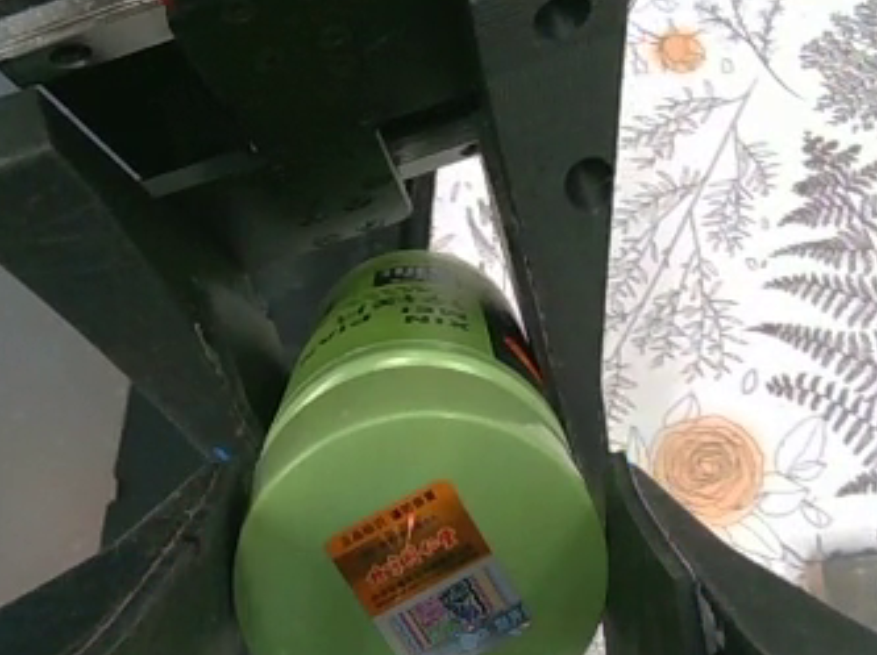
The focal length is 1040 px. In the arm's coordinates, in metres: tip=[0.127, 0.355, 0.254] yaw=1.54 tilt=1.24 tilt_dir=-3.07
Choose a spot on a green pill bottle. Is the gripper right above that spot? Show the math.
Green pill bottle: at (422, 545)
Where the gripper would land: (428, 486)
Gap right in the image ≈ 0.003 m
Gap up in the image ≈ -0.011 m
Image right, in the arm's axes = (cos(yaw), sin(yaw)) = (cos(1.54), sin(1.54)) = (0.031, 1.000)
Image up, in the arm's axes = (-sin(yaw), cos(yaw)) = (-1.000, 0.031)
Move = gap right × image right + gap up × image up = 0.003 × (0.031, 1.000) + (-0.011) × (-1.000, 0.031) = (0.011, 0.003) m
Target = tip + move = (0.127, 0.355) + (0.011, 0.003) = (0.138, 0.358) m
Distance to move = √(0.011² + 0.003²) = 0.011 m
Lined up (within 0.02 m)? 0.011 < 0.02, so yes
